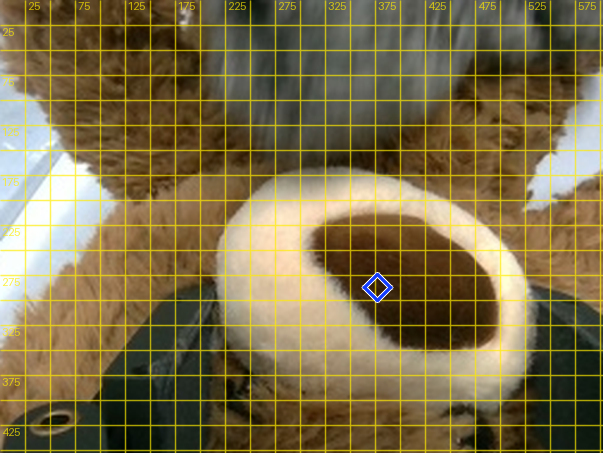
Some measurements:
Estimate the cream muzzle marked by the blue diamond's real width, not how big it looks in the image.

Best guess: 5.7 centimeters.

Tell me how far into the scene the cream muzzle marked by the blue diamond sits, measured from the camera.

I'd estimate 8.9 centimeters.

